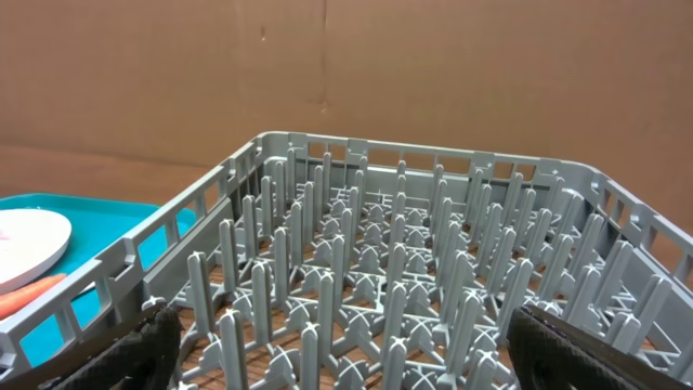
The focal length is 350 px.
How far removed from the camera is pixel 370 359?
29.4 centimetres

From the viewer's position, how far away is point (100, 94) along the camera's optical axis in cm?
65.2

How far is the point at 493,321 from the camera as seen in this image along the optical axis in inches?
13.02

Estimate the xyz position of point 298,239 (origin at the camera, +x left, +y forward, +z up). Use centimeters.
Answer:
(4.9, 38.1, -5.0)

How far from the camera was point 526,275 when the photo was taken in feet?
1.036

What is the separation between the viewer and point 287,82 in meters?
0.579

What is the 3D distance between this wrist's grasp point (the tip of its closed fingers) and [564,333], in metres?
0.052

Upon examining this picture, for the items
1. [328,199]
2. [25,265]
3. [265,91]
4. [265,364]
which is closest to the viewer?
[265,364]

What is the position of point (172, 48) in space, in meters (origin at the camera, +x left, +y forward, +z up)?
(0.289, 0.591, 0.246)

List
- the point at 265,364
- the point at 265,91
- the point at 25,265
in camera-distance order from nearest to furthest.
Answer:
the point at 265,364, the point at 25,265, the point at 265,91

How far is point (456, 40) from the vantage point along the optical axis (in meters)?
0.511

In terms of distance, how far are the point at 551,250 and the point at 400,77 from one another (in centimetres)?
32.9

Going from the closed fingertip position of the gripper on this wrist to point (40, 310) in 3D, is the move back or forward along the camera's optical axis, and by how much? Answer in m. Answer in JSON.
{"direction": "forward", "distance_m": 0.103}

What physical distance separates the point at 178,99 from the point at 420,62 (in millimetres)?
425

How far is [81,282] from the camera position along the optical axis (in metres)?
0.222

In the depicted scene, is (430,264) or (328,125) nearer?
(430,264)

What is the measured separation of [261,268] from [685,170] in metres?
0.641

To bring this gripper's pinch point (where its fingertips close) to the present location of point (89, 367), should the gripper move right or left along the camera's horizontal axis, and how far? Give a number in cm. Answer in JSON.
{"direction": "left", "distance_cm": 4.6}

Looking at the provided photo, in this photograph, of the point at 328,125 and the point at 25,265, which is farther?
the point at 328,125

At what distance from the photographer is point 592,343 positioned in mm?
68

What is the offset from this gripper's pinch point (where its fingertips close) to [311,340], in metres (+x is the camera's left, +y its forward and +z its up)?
(0.021, 0.136, -0.062)

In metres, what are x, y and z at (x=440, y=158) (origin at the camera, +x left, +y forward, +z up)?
(-0.146, 0.531, 0.053)

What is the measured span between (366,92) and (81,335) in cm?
46.9

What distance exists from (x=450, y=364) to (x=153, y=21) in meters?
0.657

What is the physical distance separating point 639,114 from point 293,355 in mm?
580

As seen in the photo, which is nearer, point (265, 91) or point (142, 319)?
point (142, 319)

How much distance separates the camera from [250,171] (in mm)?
451
